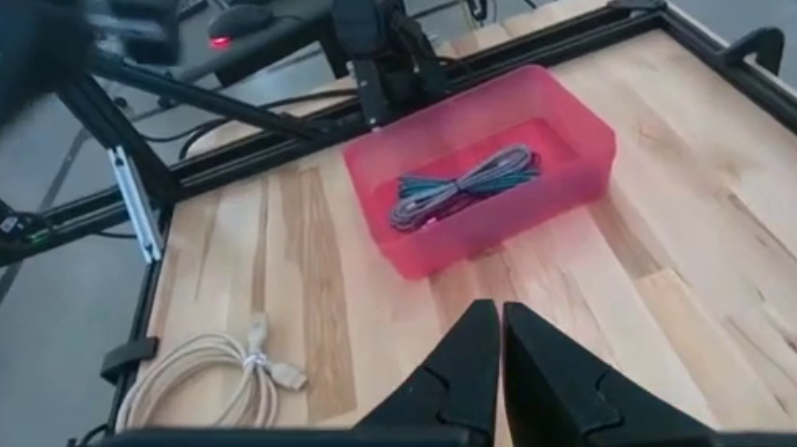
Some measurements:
Can I get the width of the red tray? -> About 0.271 m.
Estimate how far from the lens the red tray is. -> About 0.505 m.
